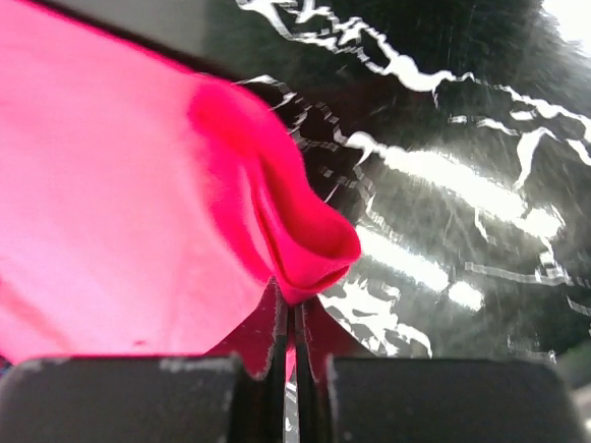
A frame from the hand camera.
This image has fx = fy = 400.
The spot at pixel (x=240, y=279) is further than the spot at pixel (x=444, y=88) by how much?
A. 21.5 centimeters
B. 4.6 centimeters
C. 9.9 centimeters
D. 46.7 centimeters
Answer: C
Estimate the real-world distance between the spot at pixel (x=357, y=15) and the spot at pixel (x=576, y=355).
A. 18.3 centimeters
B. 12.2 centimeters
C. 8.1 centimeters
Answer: A
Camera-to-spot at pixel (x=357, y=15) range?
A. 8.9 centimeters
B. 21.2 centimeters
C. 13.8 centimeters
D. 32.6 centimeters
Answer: C
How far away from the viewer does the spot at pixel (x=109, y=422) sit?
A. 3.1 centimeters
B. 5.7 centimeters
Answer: A
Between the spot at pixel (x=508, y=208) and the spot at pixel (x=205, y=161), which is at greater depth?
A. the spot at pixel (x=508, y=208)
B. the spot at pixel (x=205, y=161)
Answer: B
